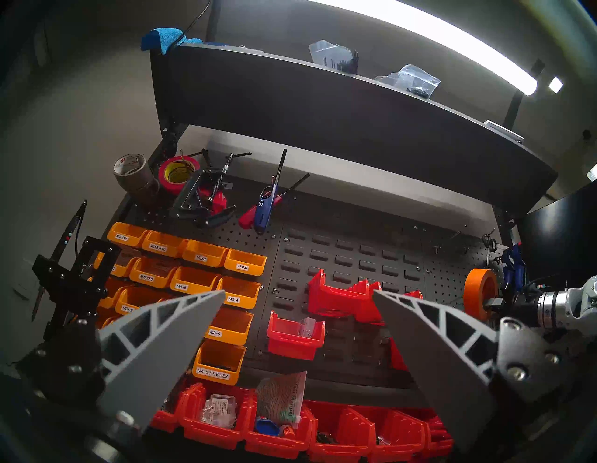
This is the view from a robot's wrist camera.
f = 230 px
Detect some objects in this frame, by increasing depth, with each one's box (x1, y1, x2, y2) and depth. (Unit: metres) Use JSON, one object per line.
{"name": "red plastic bin", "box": [149, 376, 196, 433], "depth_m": 0.282}
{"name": "red plastic bin", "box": [245, 393, 316, 459], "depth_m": 0.290}
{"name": "red plastic bin", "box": [180, 381, 253, 450], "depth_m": 0.327}
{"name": "blue round plastic object", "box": [254, 417, 279, 436], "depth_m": 0.329}
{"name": "red plastic bin", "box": [303, 401, 376, 463], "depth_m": 0.352}
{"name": "red plastic bin", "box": [351, 406, 427, 463], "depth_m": 0.353}
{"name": "clear plastic bag", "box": [199, 394, 236, 429], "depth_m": 0.369}
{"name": "red plastic bin", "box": [267, 311, 325, 361], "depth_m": 0.387}
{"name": "clear plastic bag", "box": [256, 371, 307, 429], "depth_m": 0.399}
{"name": "clear plastic bag", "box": [298, 317, 316, 338], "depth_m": 0.429}
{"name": "orange tape roll", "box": [463, 269, 498, 321], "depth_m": 0.446}
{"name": "red plastic bin", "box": [308, 269, 371, 318], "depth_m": 0.451}
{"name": "red plastic bin", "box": [355, 282, 423, 326], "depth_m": 0.468}
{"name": "blue cloth", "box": [141, 28, 203, 54], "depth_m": 0.484}
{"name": "red plastic bin", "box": [390, 338, 408, 371], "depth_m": 0.513}
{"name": "clear plastic container", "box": [309, 40, 353, 69], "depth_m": 0.552}
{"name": "brown tape roll", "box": [114, 154, 154, 193], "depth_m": 0.552}
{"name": "clear plastic container", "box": [375, 64, 441, 98], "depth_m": 0.561}
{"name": "red tape roll", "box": [158, 157, 200, 196], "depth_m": 0.609}

